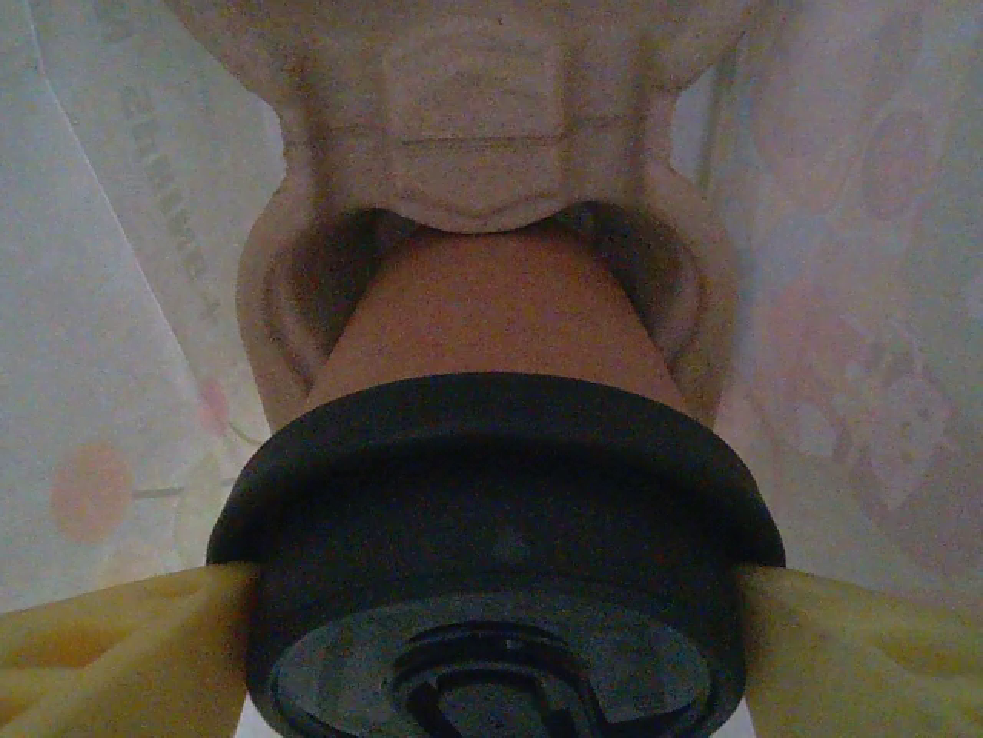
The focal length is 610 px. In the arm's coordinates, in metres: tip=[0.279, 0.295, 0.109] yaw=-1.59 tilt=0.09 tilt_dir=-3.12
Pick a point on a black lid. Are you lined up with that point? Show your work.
Black lid: at (492, 477)
Spot straight below the gripper: (497, 584)
Error right in the picture ≈ -0.001 m
Error up in the picture ≈ 0.029 m
Picture right, in the arm's axes = (cos(yaw), sin(yaw)) = (cos(-1.59), sin(-1.59)) = (-0.019, -1.000)
Picture up, in the arm's axes = (-sin(yaw), cos(yaw)) = (1.000, -0.019)
Move = error right × picture right + error up × picture up = -0.001 × (-0.019, -1.000) + 0.029 × (1.000, -0.019) = (0.029, 0.000) m
Target = tip + move = (0.279, 0.295) + (0.029, 0.000) = (0.308, 0.295) m
Distance to move = √(0.029² + 0.000²) = 0.029 m
Lined up (within 0.02 m)? 0.029 ≥ 0.02, so no
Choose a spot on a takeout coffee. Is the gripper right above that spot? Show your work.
Takeout coffee: at (492, 315)
Spot straight below the gripper: (497, 584)
Error right in the picture ≈ -0.001 m
Error up in the picture ≈ 0.036 m
Picture right, in the arm's axes = (cos(yaw), sin(yaw)) = (cos(-1.59), sin(-1.59)) = (-0.019, -1.000)
Picture up, in the arm's axes = (-sin(yaw), cos(yaw)) = (1.000, -0.019)
Move = error right × picture right + error up × picture up = -0.001 × (-0.019, -1.000) + 0.036 × (1.000, -0.019) = (0.036, 0.000) m
Target = tip + move = (0.279, 0.295) + (0.036, 0.000) = (0.315, 0.295) m
Distance to move = √(0.036² + 0.000²) = 0.036 m
Lined up (within 0.02 m)? 0.036 ≥ 0.02, so no
